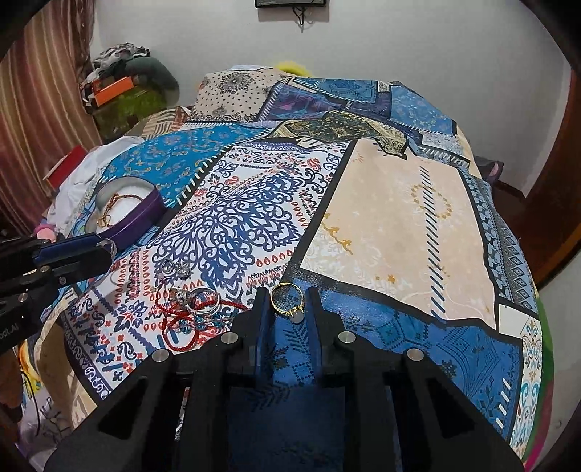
Answer this for the image: the spot at (408, 367) closer to the camera than the spot at (129, 192)?

Yes.

Answer this for the image: the spot at (327, 150) closer to the camera than the spot at (423, 116)?

Yes.

Answer this for the image: the spot at (427, 295) closer to the camera than the spot at (357, 59)?

Yes.

what is distance of the spot at (423, 84) to the camera
Use inches. Reply in plain English.

Looks like 35.7 in.

Roughly how far is the spot at (423, 84) from the spot at (423, 116) in the actual scene? Use inches. Reply in plain English.

approx 34.8 in

How far is the spot at (427, 295) located from the spot at (357, 59)? Use inches. Reply in plain English.

Close to 55.2 in.

